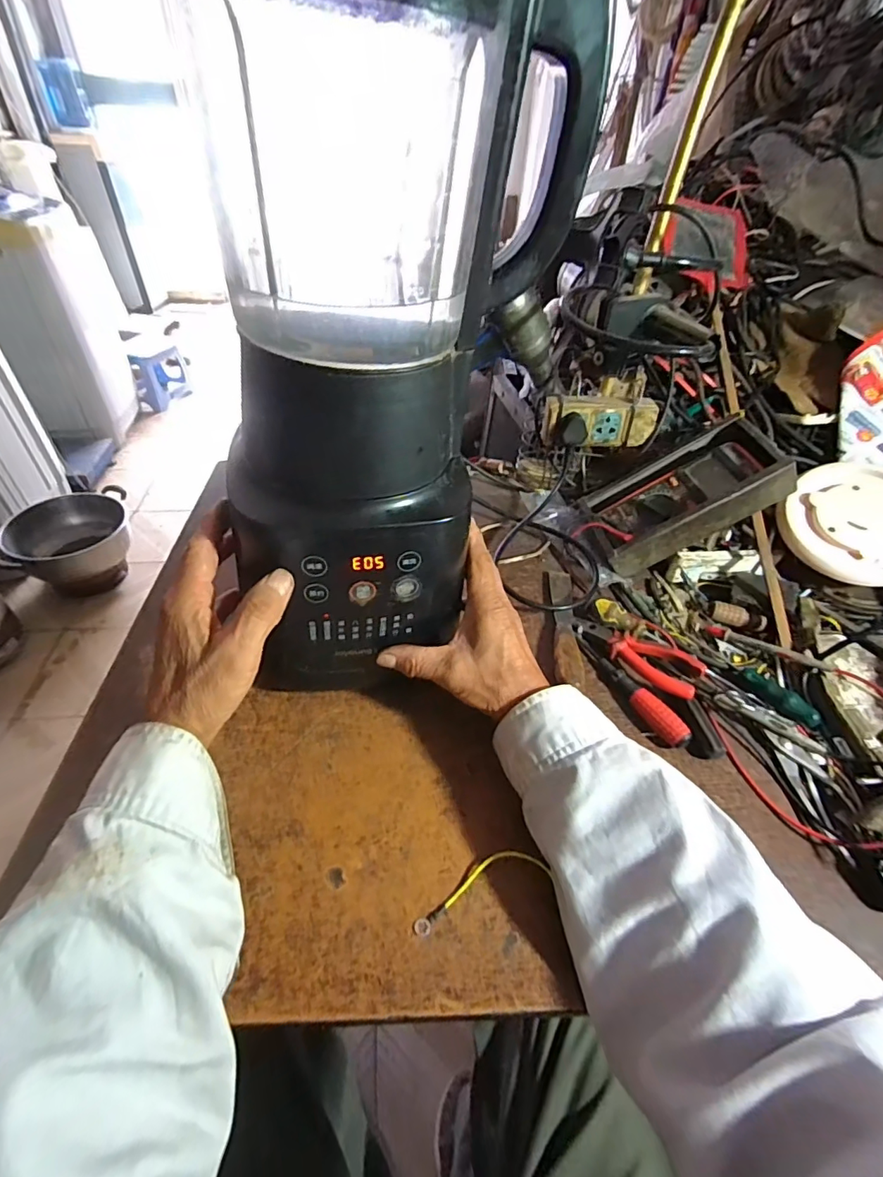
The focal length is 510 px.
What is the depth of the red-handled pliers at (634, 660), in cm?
49.7
